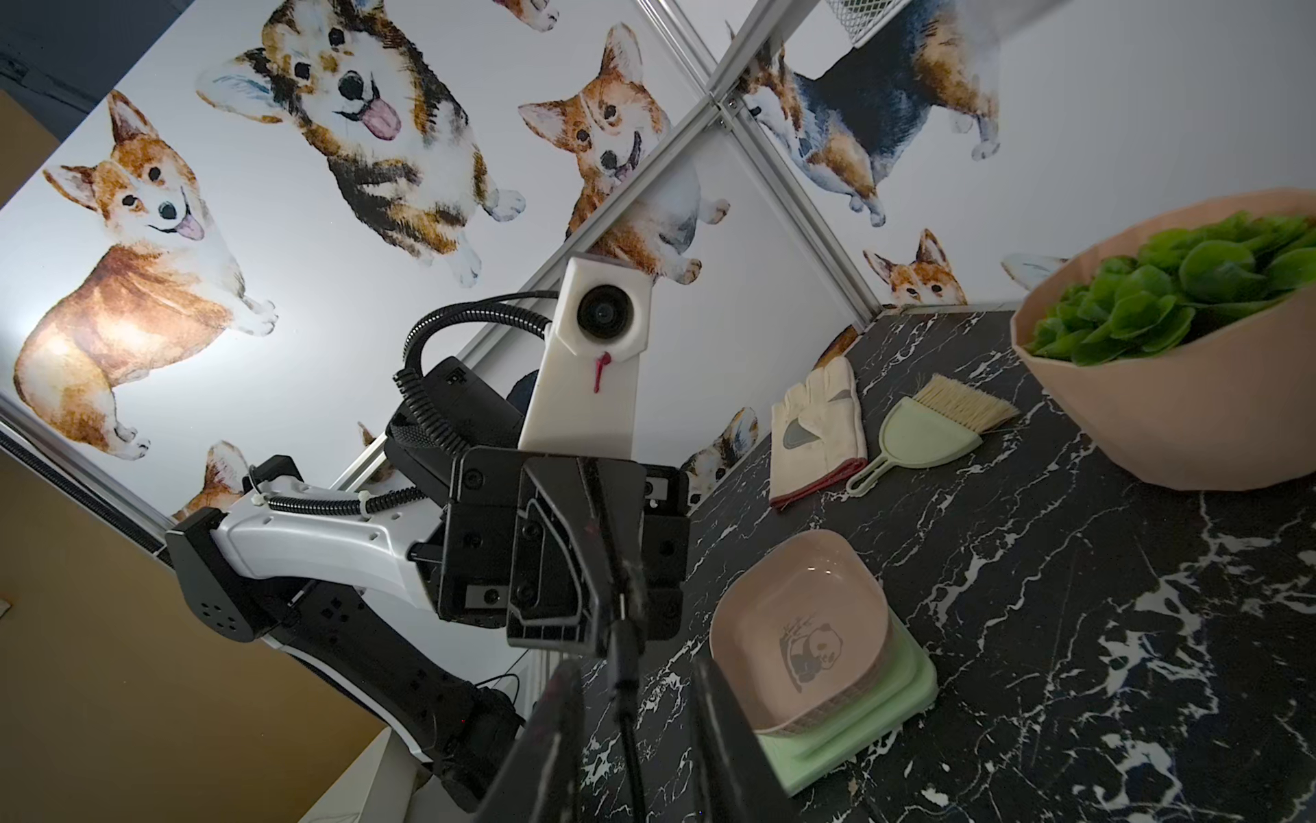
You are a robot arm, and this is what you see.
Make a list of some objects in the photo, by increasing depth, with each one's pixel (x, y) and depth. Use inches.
1. light green tray: [909, 688], 12.1 in
2. beige bristle brush: [945, 421], 18.5 in
3. light green dustpan: [913, 435], 19.4 in
4. white glove: [819, 442], 23.7 in

